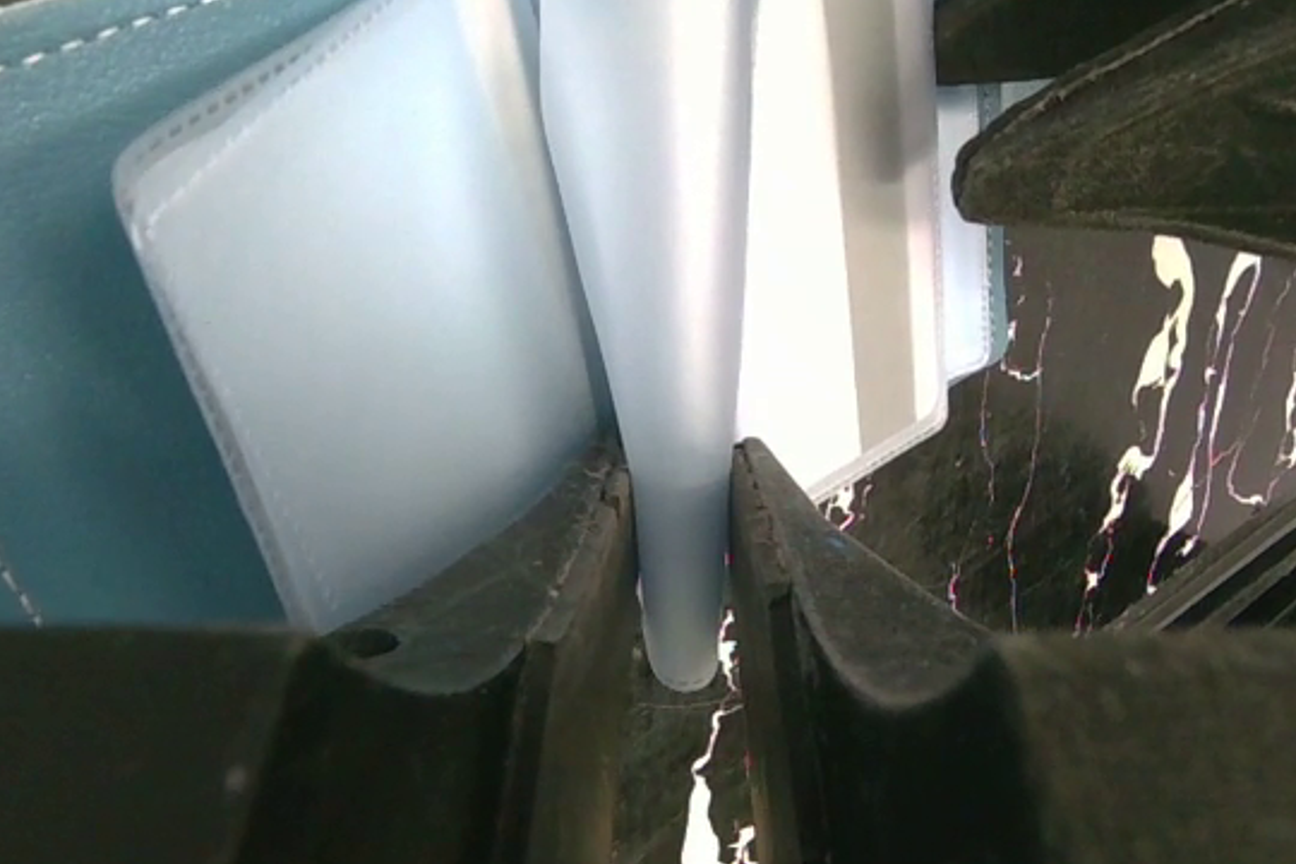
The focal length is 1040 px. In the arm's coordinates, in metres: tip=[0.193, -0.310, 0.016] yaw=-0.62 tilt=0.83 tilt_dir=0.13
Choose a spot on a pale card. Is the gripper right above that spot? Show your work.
Pale card: pixel (848, 109)
Where the gripper would land: (675, 457)
Offset right in the image ≈ 0.027 m
Offset up in the image ≈ 0.047 m
Image right, in the arm's axes = (cos(yaw), sin(yaw)) = (cos(-0.62), sin(-0.62)) = (0.814, -0.581)
Image up, in the arm's axes = (-sin(yaw), cos(yaw)) = (0.581, 0.814)
Move = offset right × image right + offset up × image up = 0.027 × (0.814, -0.581) + 0.047 × (0.581, 0.814) = (0.049, 0.023) m
Goal = tip + move = (0.193, -0.310) + (0.049, 0.023) = (0.242, -0.287) m
Distance to move = √(0.049² + 0.023²) = 0.054 m
Lined up (within 0.02 m)? 0.054 ≥ 0.02, so no
